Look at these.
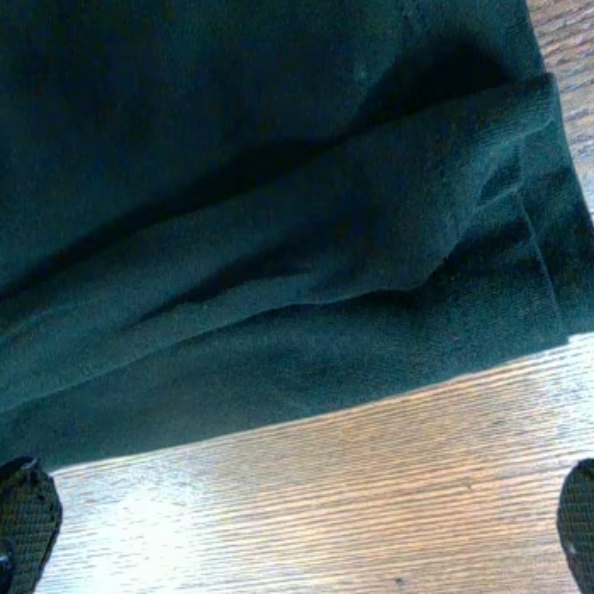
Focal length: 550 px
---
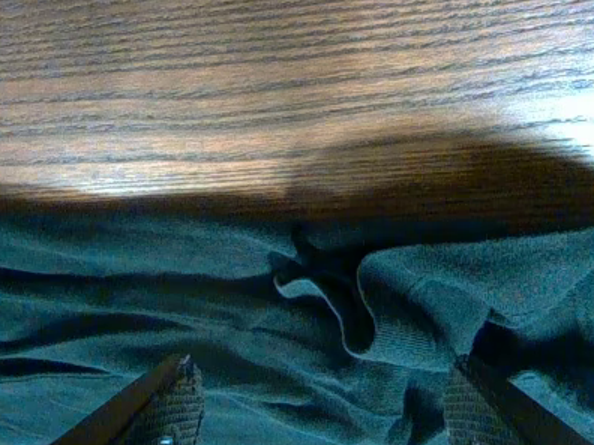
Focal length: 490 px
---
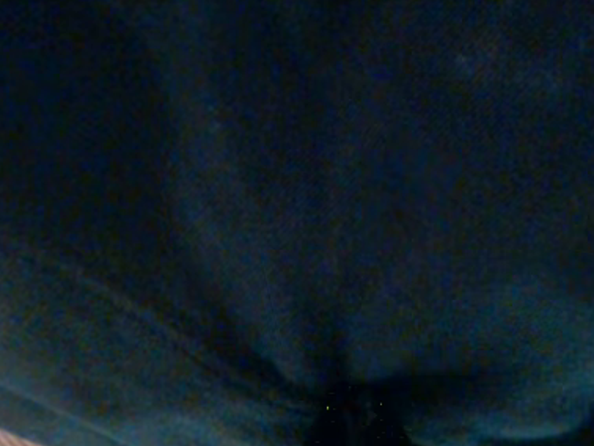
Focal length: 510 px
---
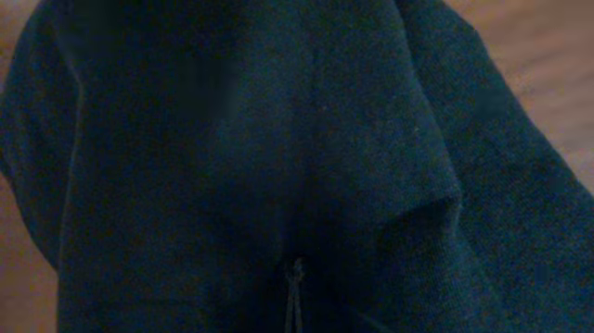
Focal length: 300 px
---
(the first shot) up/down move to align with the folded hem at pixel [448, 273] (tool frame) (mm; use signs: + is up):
+20
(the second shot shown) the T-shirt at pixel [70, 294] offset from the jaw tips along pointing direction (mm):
72
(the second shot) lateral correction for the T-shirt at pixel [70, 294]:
left
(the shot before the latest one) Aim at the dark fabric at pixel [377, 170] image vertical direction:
up
